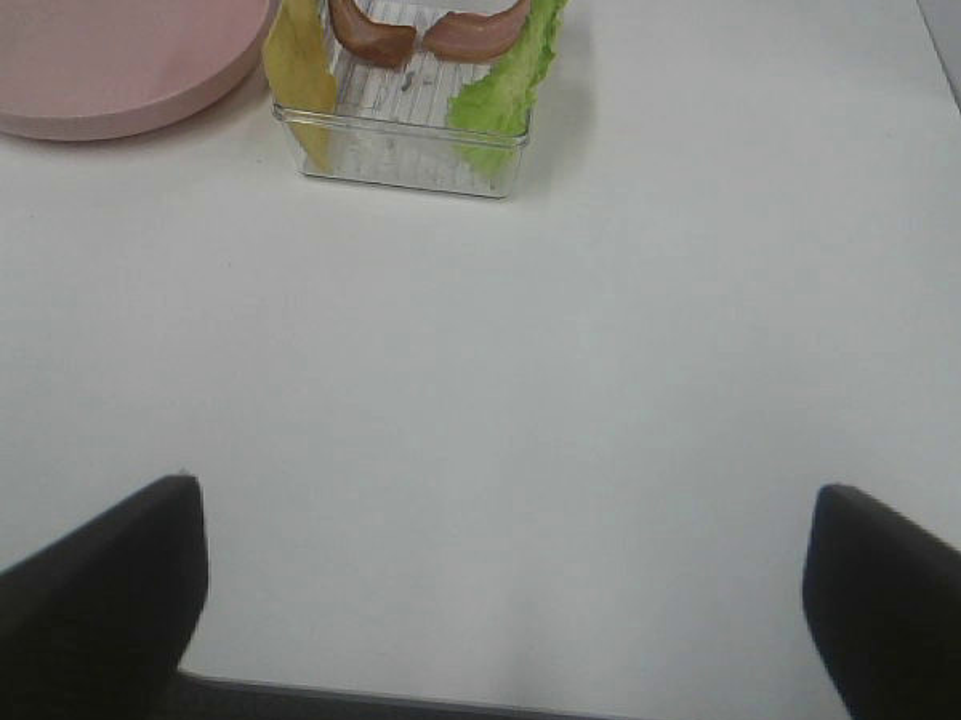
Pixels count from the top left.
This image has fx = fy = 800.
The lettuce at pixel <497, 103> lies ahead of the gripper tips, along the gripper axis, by 34.2 centimetres.
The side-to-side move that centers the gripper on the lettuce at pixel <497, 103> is 0.1 centimetres to the left.
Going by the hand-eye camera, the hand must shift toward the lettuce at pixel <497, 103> up.
